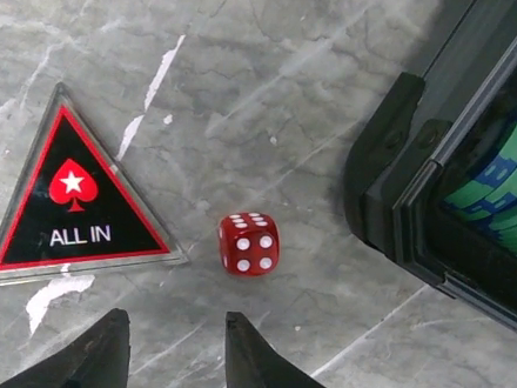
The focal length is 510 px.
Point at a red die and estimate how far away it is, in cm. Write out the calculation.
Position in the image: (249, 234)
Endpoints: (249, 213), (249, 275)
Size in the image = 275 − 213 = 62 px
True size ≈ 2.1 cm
Distance from the camera = focal length × true size / size in the image = 510 × 2.1 / 62 = 17.3 cm
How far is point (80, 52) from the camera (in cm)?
15.4
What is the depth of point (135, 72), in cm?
15.8
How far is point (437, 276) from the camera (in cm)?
14.3
